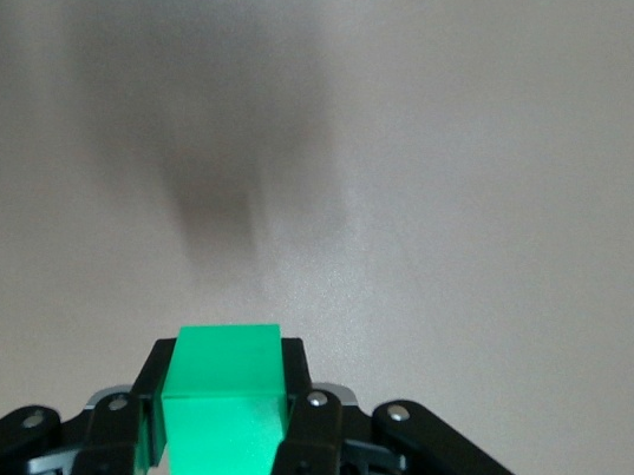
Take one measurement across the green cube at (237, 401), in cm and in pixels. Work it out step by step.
Real size: about 3.3 cm
Endpoints: (162, 401), (286, 401)
Size in the image = 286 - 162 = 124 px
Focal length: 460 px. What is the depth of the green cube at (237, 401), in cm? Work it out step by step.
Depth = focal length * real size / size in the image = 460 * 3.3 / 124 = 12.2 cm
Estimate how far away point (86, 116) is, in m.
0.24
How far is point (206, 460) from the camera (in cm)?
12.6
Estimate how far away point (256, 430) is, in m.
0.12
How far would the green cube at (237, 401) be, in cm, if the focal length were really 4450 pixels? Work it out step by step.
Depth = focal length * real size / size in the image = 4450 * 3.3 / 124 = 118.4 cm
